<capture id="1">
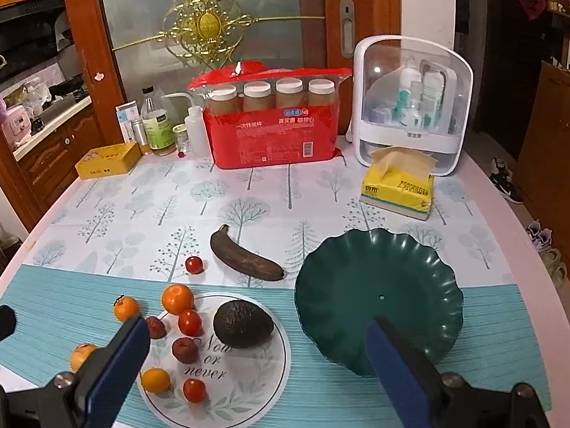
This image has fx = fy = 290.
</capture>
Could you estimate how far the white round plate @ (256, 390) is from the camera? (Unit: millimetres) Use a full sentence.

The distance from the camera to the white round plate @ (256, 390) is 304 millimeters.

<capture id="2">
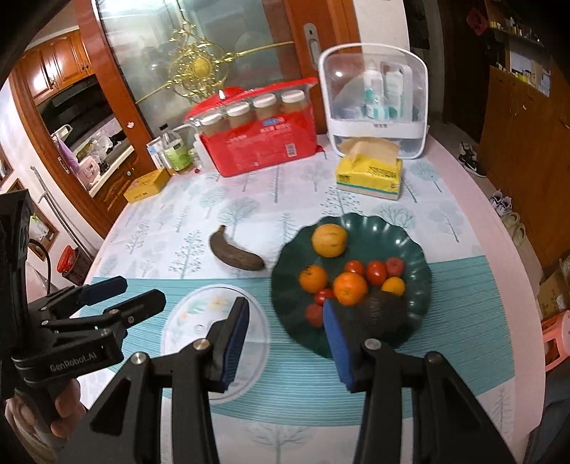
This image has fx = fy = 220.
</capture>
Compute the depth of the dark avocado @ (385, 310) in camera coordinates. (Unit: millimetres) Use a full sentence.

The photo places the dark avocado @ (385, 310) at a depth of 222 millimeters.

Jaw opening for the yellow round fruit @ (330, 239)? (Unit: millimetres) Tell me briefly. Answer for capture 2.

Measured across, the yellow round fruit @ (330, 239) comes to 53 millimeters.

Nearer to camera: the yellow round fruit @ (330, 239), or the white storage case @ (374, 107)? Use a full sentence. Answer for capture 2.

Of the yellow round fruit @ (330, 239) and the white storage case @ (374, 107), the one in front from the camera's view is the yellow round fruit.

